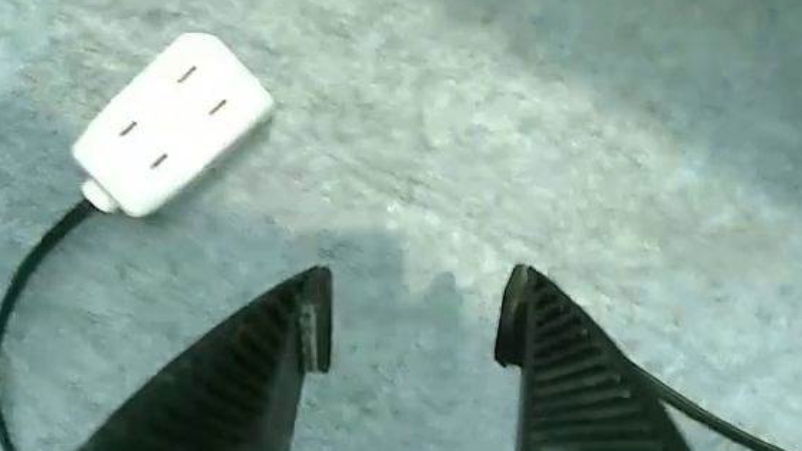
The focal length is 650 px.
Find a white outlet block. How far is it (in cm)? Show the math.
Location: (173, 122)
Opposite edges: (126, 85), (202, 173)
Apparent size = √((202 - 126)² + (173 - 85)²) = 116 px
Real size ≈ 3.0 cm
Distance = focal length × real size / apparent size = 650 × 3.0 / 116 = 16.8 cm
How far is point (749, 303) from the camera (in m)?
0.234
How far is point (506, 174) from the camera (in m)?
0.210
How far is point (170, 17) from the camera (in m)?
0.185
